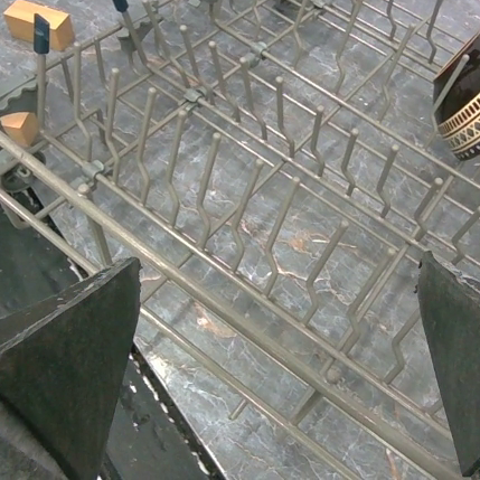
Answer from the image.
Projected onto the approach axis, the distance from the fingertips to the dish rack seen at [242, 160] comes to 20.9 cm.
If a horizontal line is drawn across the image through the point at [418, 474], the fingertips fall above it.
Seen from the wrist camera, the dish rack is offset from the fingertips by 3.3 cm left.
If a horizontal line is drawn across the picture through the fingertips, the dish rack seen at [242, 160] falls above it.
